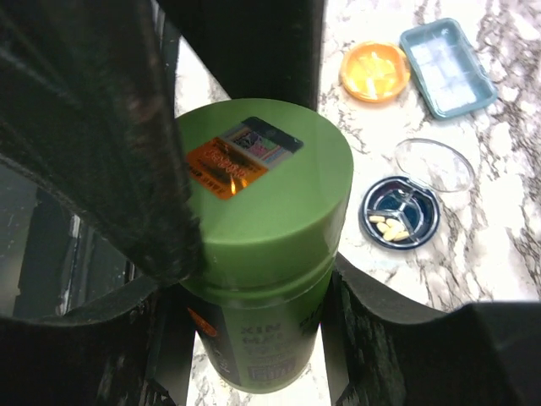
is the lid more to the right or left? right
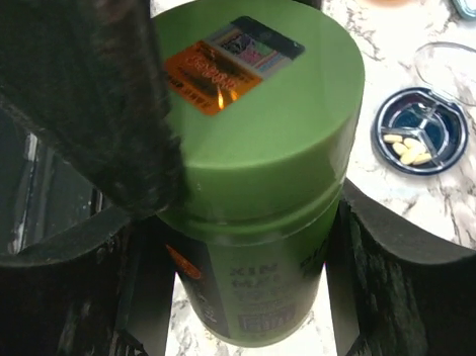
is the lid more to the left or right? right
